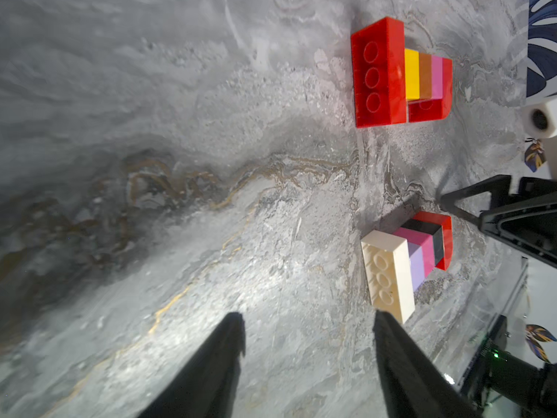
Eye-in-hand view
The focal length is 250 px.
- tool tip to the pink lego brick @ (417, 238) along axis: 0.116 metres
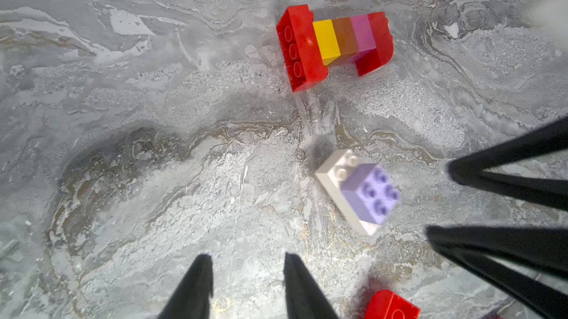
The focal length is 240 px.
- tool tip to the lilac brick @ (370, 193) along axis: 0.084 metres
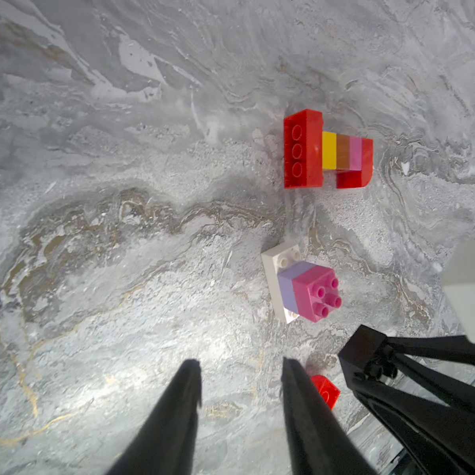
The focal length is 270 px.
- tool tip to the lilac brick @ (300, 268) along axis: 0.135 metres
